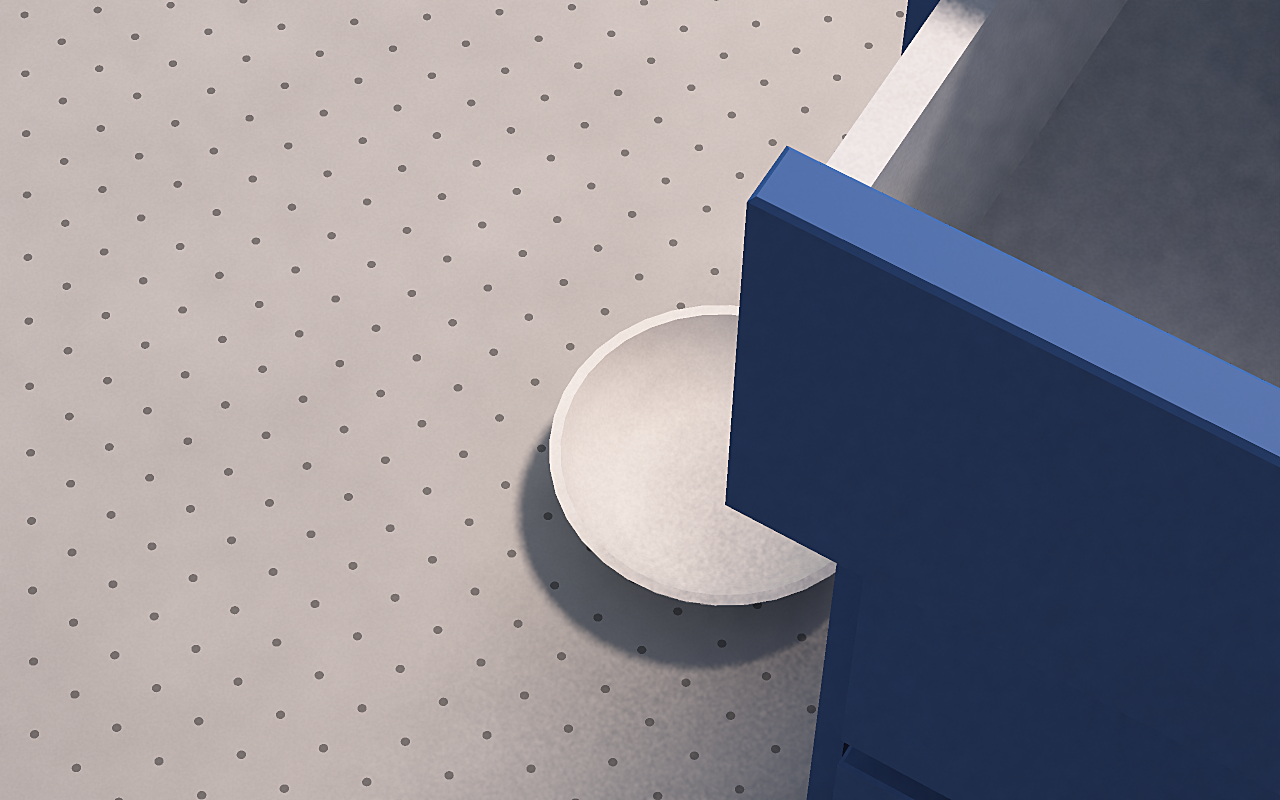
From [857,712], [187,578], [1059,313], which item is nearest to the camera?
[1059,313]

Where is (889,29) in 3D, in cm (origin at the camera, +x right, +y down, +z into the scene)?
(7.3, -10.8, 108.5)

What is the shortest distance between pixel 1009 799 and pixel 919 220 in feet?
0.955

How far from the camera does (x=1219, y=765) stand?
754mm

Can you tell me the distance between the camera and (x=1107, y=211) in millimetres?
663

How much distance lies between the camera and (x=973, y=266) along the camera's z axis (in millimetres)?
548

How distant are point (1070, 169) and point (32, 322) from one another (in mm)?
436

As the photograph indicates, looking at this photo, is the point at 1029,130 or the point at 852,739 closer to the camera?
the point at 1029,130

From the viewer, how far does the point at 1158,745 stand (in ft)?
2.497

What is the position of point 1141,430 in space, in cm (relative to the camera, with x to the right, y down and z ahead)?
(7.3, 0.4, 54.4)

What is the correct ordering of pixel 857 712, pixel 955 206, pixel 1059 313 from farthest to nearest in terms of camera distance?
pixel 857 712
pixel 955 206
pixel 1059 313

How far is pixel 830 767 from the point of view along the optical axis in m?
0.882

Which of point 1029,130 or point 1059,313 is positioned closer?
point 1059,313

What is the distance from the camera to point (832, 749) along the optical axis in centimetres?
87.4

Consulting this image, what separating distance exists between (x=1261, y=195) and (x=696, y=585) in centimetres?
33.7

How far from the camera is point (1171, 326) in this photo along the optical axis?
651 mm

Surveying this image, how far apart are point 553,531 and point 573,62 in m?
0.155

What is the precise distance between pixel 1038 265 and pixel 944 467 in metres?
0.085

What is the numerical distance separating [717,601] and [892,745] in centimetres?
14.0

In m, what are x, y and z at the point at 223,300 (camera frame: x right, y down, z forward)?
(-0.115, -0.028, 1.033)

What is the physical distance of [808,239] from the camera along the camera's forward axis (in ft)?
1.814

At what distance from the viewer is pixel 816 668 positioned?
97.6 cm
